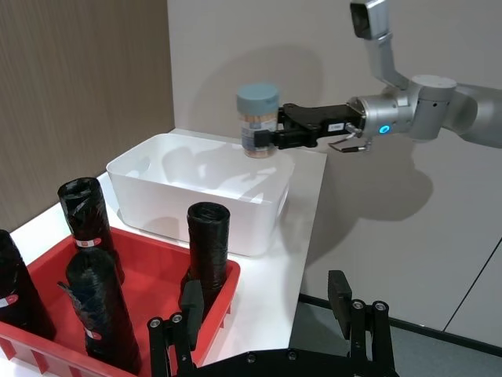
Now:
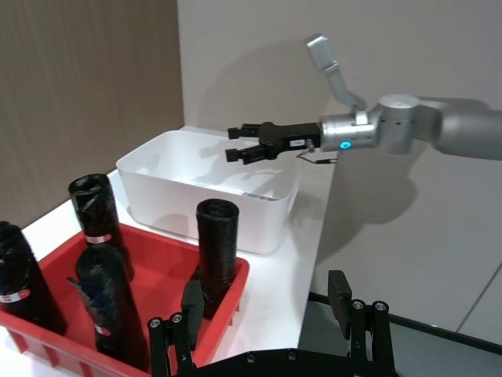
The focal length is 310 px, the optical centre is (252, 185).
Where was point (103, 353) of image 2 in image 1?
[94, 358]
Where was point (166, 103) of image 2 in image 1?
[156, 106]
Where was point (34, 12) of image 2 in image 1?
[21, 14]
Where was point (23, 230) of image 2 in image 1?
[11, 234]
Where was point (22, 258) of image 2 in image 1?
[10, 263]
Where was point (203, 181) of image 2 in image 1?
[194, 185]
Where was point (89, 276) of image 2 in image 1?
[80, 280]
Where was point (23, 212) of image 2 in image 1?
[10, 216]
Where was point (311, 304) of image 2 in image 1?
[300, 305]
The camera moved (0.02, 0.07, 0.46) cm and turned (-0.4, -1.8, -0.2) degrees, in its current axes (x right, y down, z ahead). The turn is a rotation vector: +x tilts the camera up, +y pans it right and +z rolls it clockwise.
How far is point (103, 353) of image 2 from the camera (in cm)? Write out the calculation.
In image 1: (94, 358)
Lens distortion: small
With the camera's turn undone = (94, 358) rotated by (0.4, 1.8, 0.2) degrees = (106, 352)
Shift in x = 106 - 103 = 3 px, too small to triangulate
Depth ~ 29.6 cm
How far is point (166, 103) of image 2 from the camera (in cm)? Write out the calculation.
In image 1: (156, 106)
Lens distortion: small
With the camera's turn undone = (156, 106) rotated by (0.4, 1.8, 0.2) degrees = (167, 104)
Shift in x = 167 - 166 = 1 px, too small to triangulate
Depth ~ 88.6 cm
